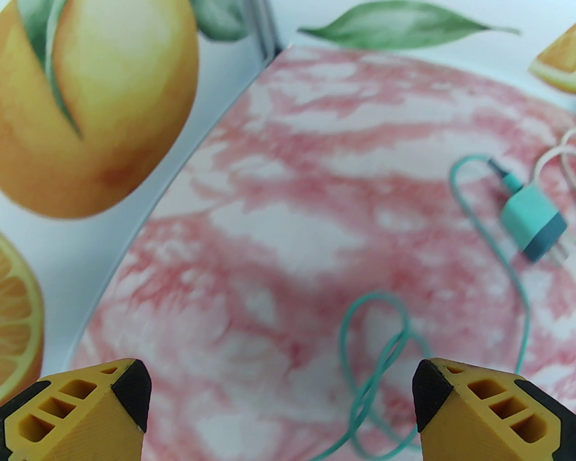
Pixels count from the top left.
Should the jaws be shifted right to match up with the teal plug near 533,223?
Yes.
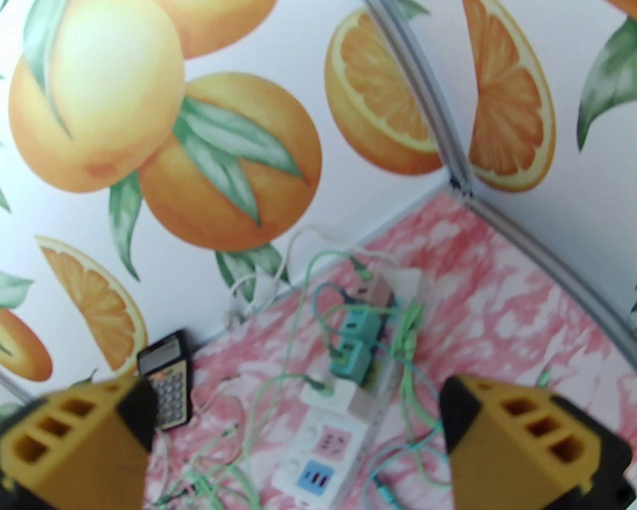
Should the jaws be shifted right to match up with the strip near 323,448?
Yes.
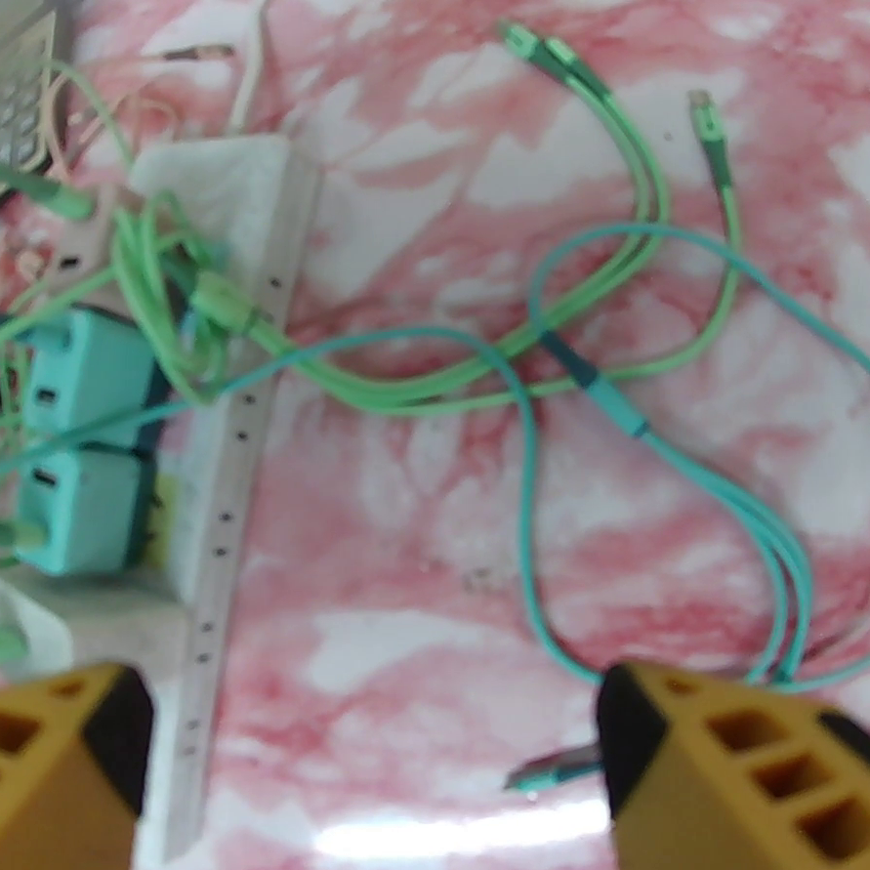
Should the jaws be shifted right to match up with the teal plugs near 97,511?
No.
